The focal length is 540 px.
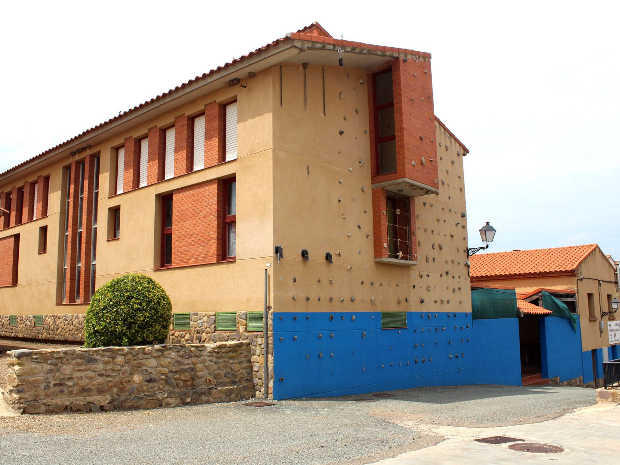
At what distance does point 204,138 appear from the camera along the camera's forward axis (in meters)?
13.5

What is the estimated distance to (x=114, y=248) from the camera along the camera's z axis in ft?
51.5

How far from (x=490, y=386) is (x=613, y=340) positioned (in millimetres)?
16707

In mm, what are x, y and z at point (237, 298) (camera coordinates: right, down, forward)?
(-1618, 1465, 11940)

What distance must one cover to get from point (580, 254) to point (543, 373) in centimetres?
767

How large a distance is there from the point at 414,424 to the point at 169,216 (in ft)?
28.3

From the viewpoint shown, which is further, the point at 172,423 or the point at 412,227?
the point at 412,227

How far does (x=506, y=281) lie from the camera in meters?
27.0

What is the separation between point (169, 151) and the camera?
1458cm

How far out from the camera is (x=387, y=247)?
14.2m

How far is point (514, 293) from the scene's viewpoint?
20.6 metres

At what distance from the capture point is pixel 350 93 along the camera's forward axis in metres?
14.1

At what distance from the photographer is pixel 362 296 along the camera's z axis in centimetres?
1339

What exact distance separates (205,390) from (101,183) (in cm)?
873

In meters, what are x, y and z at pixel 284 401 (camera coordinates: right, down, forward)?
(-0.52, 3.44, 10.93)

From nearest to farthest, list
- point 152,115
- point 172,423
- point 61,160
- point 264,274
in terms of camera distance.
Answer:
point 172,423 → point 264,274 → point 152,115 → point 61,160

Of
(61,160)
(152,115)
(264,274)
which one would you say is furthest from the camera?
(61,160)

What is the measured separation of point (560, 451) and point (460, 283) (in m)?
11.2

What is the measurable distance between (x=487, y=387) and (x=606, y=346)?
51.2ft

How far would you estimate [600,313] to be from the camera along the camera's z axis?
28.1 meters

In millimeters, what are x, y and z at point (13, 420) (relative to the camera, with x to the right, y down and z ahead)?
(-4539, 2874, 8163)

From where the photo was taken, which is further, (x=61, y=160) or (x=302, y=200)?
(x=61, y=160)

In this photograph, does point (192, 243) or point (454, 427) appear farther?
point (192, 243)
